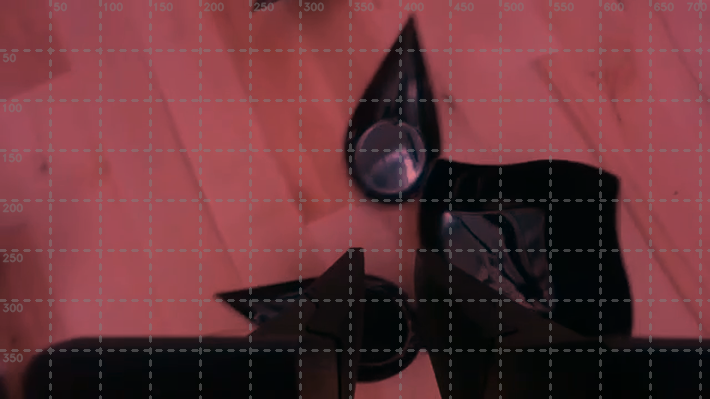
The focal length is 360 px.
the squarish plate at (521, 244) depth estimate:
0.169 m
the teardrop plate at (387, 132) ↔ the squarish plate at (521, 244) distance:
0.085 m
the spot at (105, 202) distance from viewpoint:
0.199 m
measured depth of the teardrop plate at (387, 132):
0.187 m
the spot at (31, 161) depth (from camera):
0.205 m
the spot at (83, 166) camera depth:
0.203 m
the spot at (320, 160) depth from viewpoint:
0.198 m
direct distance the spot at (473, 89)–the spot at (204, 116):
0.154 m
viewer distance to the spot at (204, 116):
0.206 m
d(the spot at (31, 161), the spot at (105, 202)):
0.053 m
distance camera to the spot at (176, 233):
0.194 m
